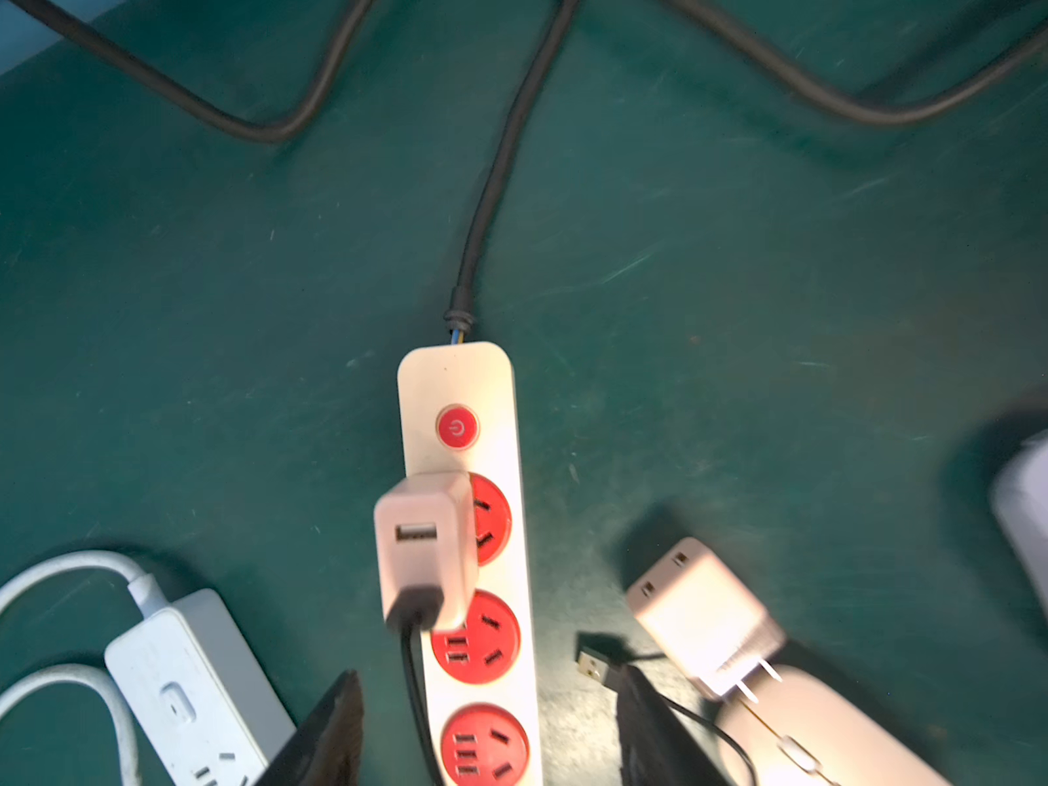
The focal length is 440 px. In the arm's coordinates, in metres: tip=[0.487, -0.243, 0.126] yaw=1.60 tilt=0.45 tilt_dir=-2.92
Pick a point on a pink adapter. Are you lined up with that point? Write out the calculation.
Pink adapter: at (426, 544)
Where the gripper would land: (507, 556)
Error right in the picture ≈ -0.021 m
Error up in the picture ≈ 0.017 m
Picture right, in the arm's axes = (cos(yaw), sin(yaw)) = (cos(1.60), sin(1.60)) = (-0.029, 1.000)
Picture up, in the arm's axes = (-sin(yaw), cos(yaw)) = (-1.000, -0.029)
Move = error right × picture right + error up × picture up = -0.021 × (-0.029, 1.000) + 0.017 × (-1.000, -0.029) = (-0.016, -0.021) m
New position = tip + move = (0.487, -0.243) + (-0.016, -0.021) = (0.471, -0.264) m
Length of the move = √((-0.016)² + (-0.021)²) = 0.026 m
Lined up (within 0.02 m)? 0.026 ≥ 0.02, so no
